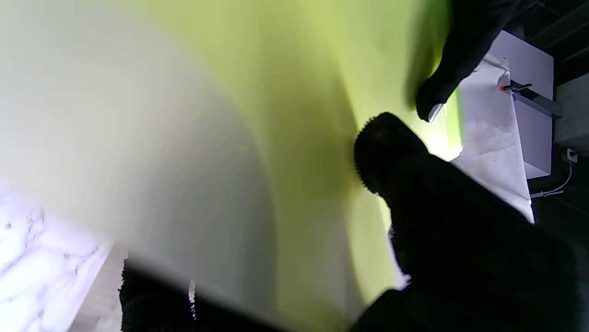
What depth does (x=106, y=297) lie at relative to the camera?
471 mm

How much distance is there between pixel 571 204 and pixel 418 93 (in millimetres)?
2799

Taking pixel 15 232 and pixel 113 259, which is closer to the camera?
pixel 15 232

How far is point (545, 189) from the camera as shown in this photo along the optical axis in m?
1.89

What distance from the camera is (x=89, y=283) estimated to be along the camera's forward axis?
0.37 metres

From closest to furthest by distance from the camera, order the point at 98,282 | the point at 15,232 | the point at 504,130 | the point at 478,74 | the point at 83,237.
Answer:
the point at 15,232
the point at 83,237
the point at 98,282
the point at 504,130
the point at 478,74

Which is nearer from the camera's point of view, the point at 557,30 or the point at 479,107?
the point at 479,107

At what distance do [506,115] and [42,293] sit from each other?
1.39m

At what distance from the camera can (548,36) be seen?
7.691ft

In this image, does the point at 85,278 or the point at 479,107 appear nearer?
the point at 85,278

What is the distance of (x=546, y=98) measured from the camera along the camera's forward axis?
186.6 cm

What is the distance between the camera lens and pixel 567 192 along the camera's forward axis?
1922 mm

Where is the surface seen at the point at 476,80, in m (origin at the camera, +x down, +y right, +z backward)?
(-0.377, 0.799, -1.055)

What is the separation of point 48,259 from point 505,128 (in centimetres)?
131.6

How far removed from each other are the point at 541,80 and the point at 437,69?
2657 millimetres

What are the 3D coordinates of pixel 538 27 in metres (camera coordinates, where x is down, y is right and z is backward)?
(-1.487, 2.641, -2.592)

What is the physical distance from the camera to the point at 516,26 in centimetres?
284.1

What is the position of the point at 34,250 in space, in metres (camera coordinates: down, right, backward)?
(0.078, -0.245, -0.237)

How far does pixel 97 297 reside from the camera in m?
0.46

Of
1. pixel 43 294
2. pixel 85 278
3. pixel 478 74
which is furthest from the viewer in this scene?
pixel 478 74

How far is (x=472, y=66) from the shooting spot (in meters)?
0.17

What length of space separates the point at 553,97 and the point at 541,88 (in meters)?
0.12

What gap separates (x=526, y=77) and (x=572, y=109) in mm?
378
